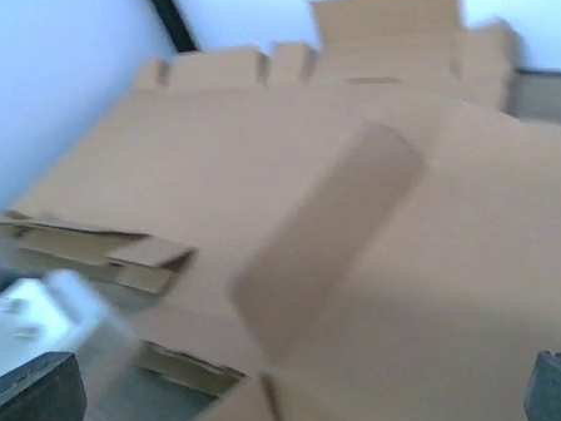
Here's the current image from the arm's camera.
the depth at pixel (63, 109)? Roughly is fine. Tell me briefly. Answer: Along the camera's viewing axis, pixel (63, 109) is 0.71 metres out.
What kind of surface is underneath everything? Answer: A plain grey surface
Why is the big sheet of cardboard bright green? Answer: It isn't green; it's plain brown.
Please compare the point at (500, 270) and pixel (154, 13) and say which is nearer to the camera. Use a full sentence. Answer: Comparing the point at (500, 270) with pixel (154, 13), the nearer to the camera is the point at (500, 270).
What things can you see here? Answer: Cut and folded brown cardboard, a blurry whitish object, and dark gripper tips
